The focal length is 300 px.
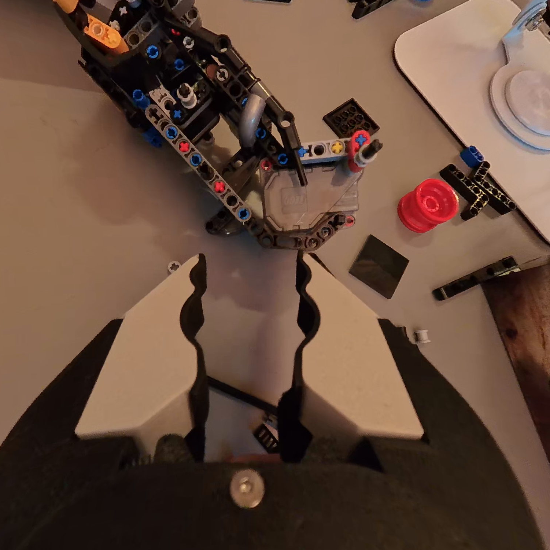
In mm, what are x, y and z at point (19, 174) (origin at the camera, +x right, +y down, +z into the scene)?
(-148, -58, 160)

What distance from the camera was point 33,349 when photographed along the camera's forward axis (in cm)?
14.0

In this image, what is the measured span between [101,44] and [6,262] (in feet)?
0.388

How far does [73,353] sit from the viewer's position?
14.4cm

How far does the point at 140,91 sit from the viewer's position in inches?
5.01

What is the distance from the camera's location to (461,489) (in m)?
0.055

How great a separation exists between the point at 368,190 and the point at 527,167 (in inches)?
5.63

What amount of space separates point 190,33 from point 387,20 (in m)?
0.229

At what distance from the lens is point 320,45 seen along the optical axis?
0.802 ft

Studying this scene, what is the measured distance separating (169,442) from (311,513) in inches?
1.15

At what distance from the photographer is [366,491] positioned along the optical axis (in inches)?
1.94

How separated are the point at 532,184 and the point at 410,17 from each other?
17.9 centimetres

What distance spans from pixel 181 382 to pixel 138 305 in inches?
1.44

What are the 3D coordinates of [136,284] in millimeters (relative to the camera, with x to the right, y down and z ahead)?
(-80, 6, 162)

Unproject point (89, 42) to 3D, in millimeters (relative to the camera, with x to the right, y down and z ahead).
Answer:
(-81, -99, 124)

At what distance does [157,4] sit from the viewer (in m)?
0.120

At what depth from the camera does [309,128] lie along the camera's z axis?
22.1 cm

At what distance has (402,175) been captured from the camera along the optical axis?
0.231 metres
